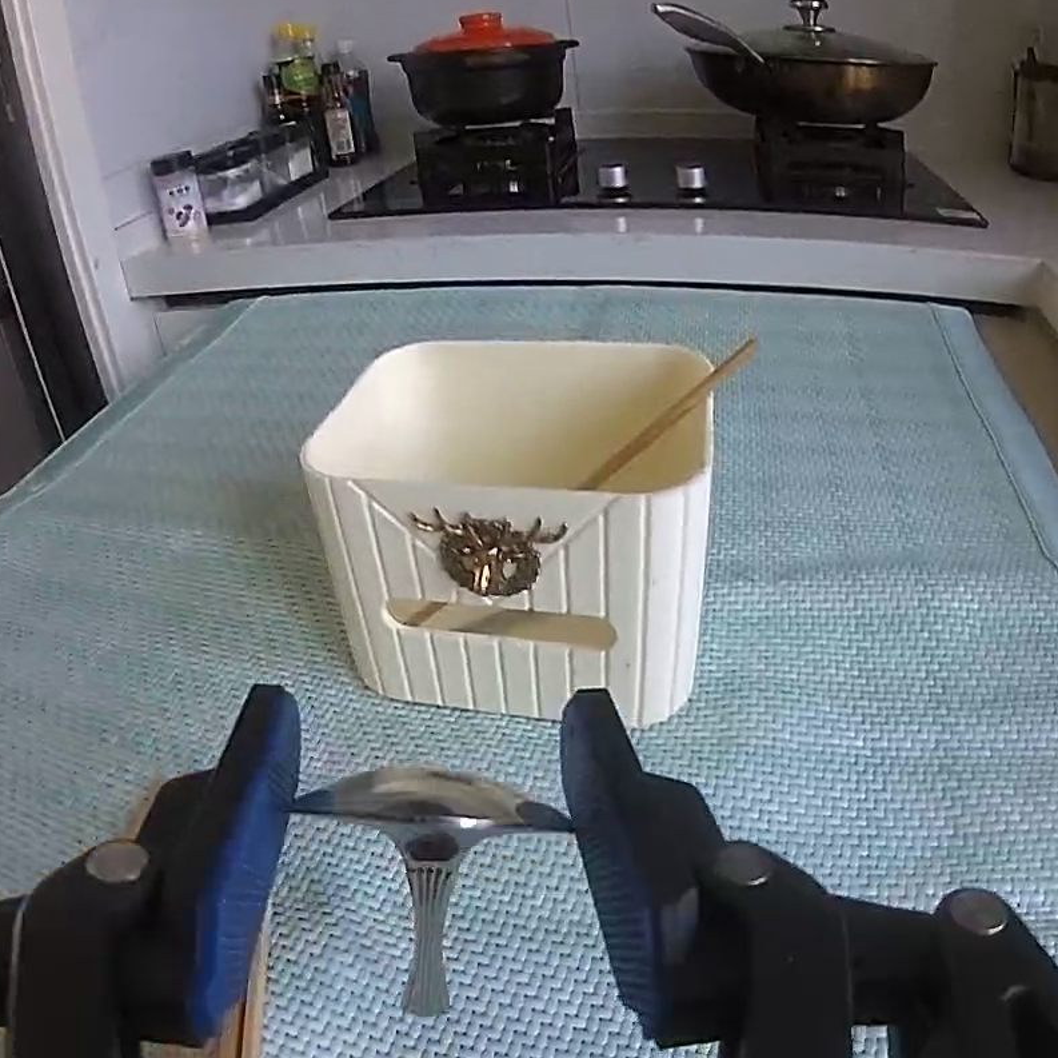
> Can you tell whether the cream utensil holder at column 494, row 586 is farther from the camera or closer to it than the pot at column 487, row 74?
closer
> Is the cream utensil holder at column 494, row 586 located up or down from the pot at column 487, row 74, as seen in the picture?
down
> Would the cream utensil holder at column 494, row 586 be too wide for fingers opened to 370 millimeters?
Nope
